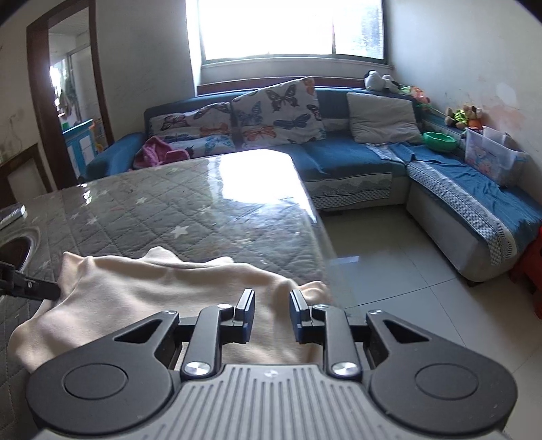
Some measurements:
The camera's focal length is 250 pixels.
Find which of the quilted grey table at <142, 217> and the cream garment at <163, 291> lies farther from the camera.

the quilted grey table

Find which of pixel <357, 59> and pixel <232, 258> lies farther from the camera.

pixel <357, 59>

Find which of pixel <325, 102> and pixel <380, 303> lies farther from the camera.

pixel <325, 102>

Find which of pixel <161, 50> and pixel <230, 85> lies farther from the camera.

pixel <230, 85>

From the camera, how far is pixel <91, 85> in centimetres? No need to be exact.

273 cm

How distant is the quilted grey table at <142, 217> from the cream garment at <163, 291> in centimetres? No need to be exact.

20 cm

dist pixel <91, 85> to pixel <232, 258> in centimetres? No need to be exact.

449 cm

